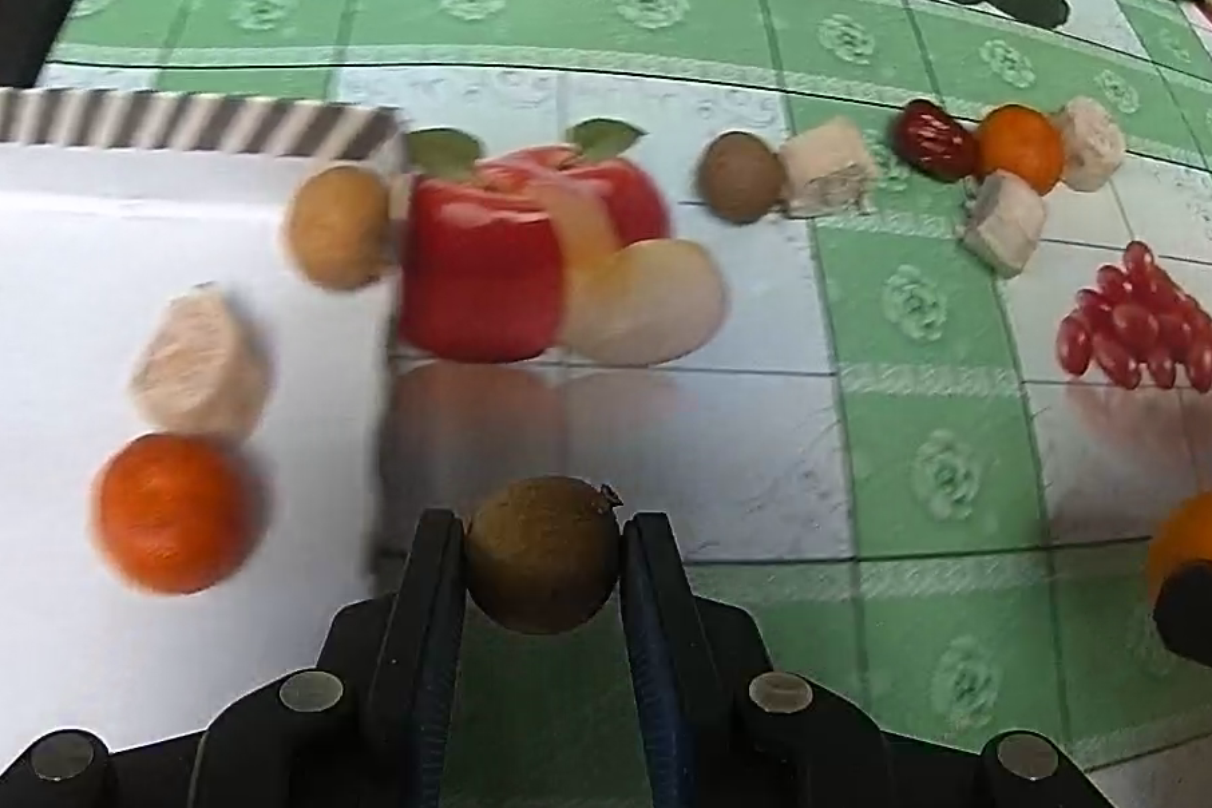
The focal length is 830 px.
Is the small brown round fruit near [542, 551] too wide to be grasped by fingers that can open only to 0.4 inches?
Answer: Yes.
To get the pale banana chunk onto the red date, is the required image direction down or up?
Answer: Up.
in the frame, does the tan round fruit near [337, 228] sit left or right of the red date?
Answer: Left.
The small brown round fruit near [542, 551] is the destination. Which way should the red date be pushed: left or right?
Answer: Left.
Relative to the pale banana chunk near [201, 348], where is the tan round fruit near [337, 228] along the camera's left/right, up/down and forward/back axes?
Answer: 1.1 inches right, 1.1 inches up, 0.5 inches forward.
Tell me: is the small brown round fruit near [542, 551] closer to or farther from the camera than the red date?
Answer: Closer.
